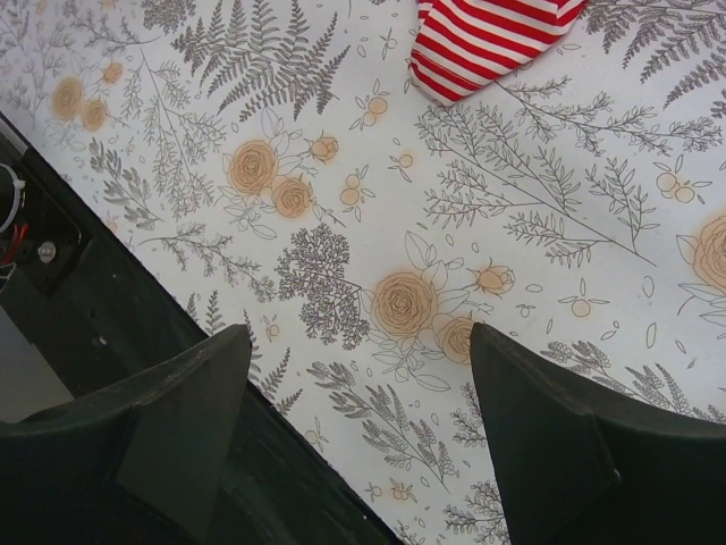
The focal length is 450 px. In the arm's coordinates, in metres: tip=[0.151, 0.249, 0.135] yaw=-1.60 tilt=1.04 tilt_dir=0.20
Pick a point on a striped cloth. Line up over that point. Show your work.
Striped cloth: at (472, 42)
Going straight down, the gripper lands at: (436, 334)
Gap right in the image ≈ 0.028 m
Gap up in the image ≈ 0.164 m
Image right, in the arm's axes = (cos(yaw), sin(yaw)) = (cos(-1.60), sin(-1.60)) = (-0.029, -1.000)
Image up, in the arm's axes = (-sin(yaw), cos(yaw)) = (1.000, -0.029)
Move = gap right × image right + gap up × image up = 0.028 × (-0.029, -1.000) + 0.164 × (1.000, -0.029) = (0.163, -0.033) m
New position = tip + move = (0.151, 0.249) + (0.163, -0.033) = (0.314, 0.216) m
Distance to move = √(0.163² + (-0.033)²) = 0.166 m
Lined up already (within 0.02 m)? 0.166 ≥ 0.02, so no
